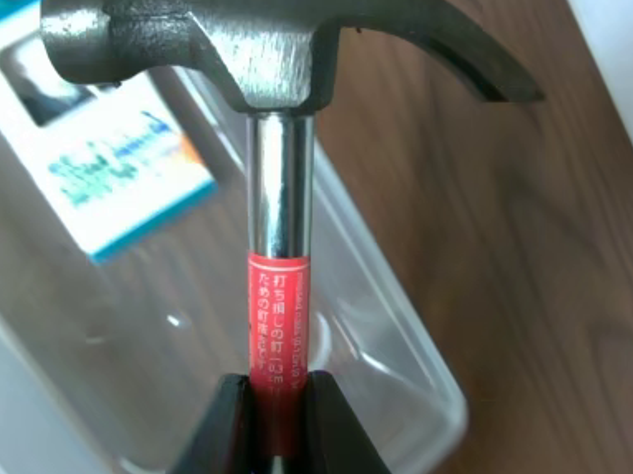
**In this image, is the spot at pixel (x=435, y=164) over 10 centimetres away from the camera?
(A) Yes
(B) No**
A

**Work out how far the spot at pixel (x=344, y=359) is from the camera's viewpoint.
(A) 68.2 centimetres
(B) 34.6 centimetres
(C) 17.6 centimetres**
B

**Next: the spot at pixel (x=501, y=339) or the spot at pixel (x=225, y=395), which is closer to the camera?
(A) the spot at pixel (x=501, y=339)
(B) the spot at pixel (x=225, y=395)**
B

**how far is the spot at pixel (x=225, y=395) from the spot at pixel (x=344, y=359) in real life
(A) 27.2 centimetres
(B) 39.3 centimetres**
A

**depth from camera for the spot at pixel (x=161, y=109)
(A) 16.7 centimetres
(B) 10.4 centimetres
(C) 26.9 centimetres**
C

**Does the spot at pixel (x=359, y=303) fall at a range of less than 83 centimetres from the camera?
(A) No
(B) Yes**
B

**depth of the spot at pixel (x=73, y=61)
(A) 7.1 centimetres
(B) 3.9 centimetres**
A

